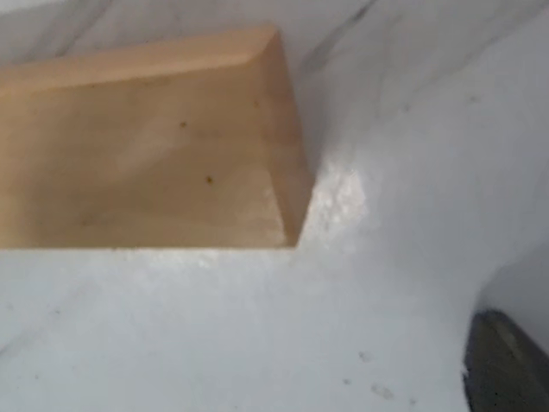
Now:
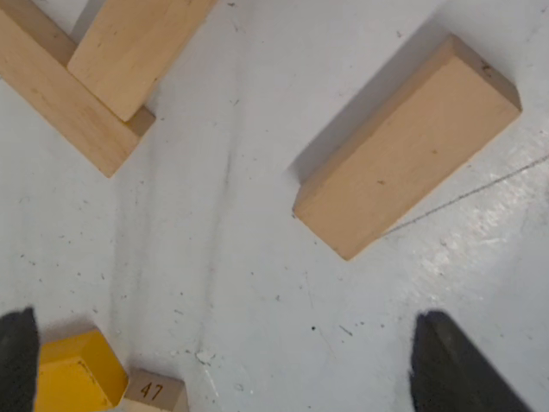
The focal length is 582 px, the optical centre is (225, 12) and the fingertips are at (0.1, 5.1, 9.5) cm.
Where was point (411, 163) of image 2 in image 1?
out of view
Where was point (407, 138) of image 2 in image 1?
out of view
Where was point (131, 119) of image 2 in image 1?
out of view
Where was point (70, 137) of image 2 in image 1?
out of view
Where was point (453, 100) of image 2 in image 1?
out of view
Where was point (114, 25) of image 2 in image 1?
out of view
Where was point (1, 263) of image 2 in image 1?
out of view
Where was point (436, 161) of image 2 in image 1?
out of view
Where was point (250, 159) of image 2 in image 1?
[29, 372]
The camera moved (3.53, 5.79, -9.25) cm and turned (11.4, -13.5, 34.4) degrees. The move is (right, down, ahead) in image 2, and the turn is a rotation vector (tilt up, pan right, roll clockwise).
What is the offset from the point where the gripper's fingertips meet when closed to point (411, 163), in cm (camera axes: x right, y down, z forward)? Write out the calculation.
In image 1: out of view, so can't triangulate
Depth by eye ≈ 17.5 cm
Right of the camera ≈ 5.6 cm
Down from the camera ≈ 4.2 cm
Offset = (right, down, depth) − fingertips = (5.6, 4.2, 17.5) − (0.1, 5.1, 9.5) = (5.5, -0.9, 8.0) cm
Would the fingertips close on that exact spot? no
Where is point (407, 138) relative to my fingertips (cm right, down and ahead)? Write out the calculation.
In image 1: out of view, so can't triangulate
Depth by eye ≈ 17.3 cm
Right of the camera ≈ 5.4 cm
Down from the camera ≈ 3.5 cm
Offset = (right, down, depth) − fingertips = (5.4, 3.5, 17.3) − (0.1, 5.1, 9.5) = (5.3, -1.6, 7.8) cm
Would the fingertips close on that exact spot? no
